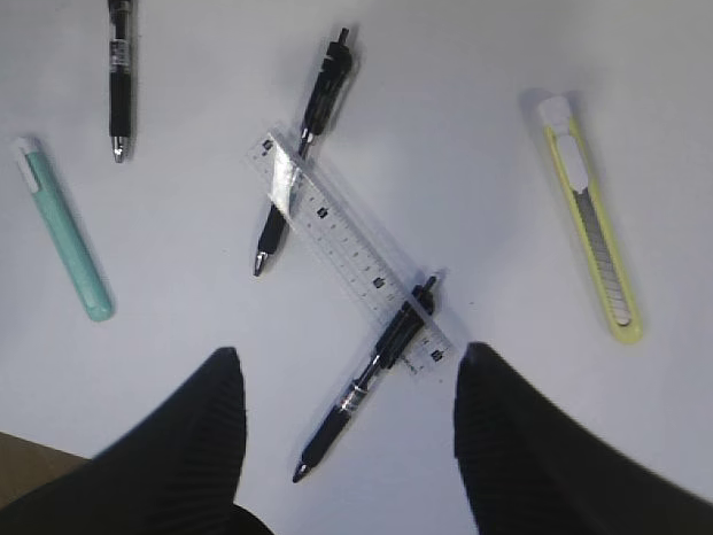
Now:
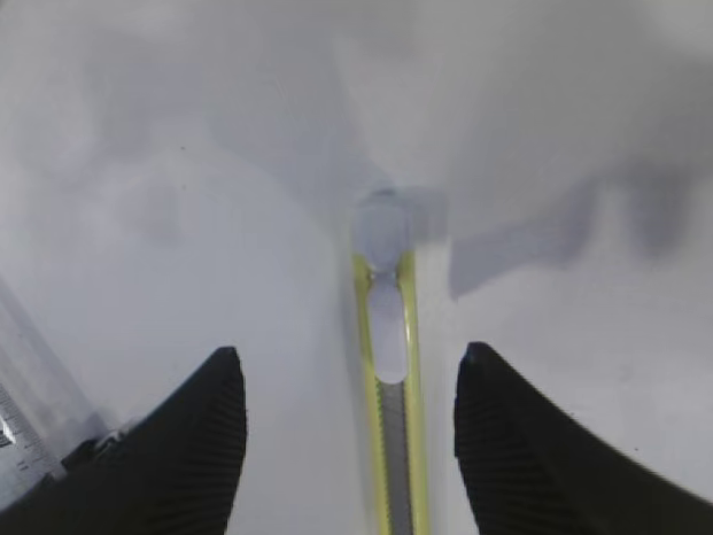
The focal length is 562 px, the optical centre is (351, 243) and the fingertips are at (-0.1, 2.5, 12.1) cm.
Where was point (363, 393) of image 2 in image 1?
[564, 201]
